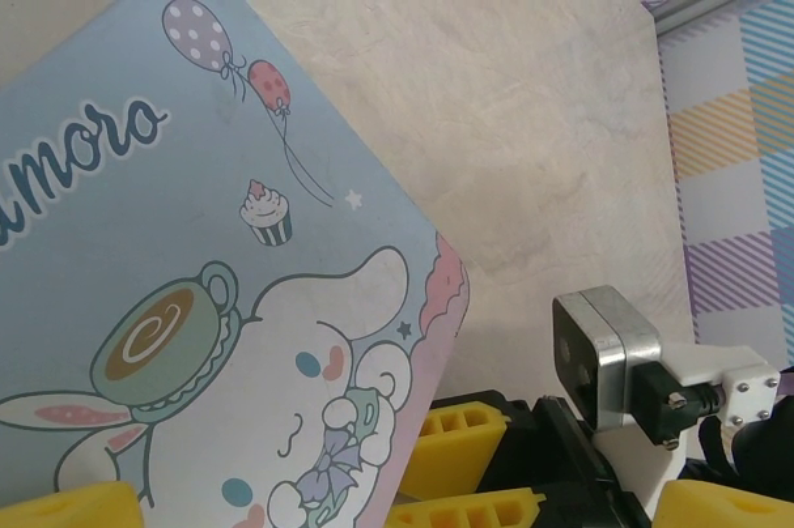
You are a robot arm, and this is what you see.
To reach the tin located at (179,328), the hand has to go left.
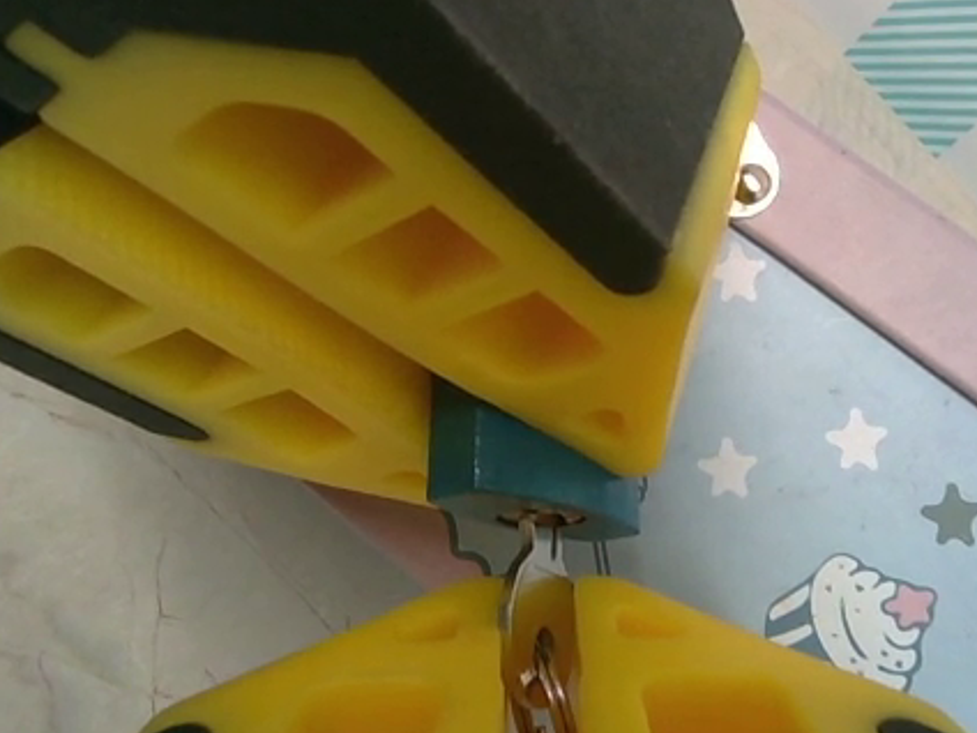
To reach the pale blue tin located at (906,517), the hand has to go right.
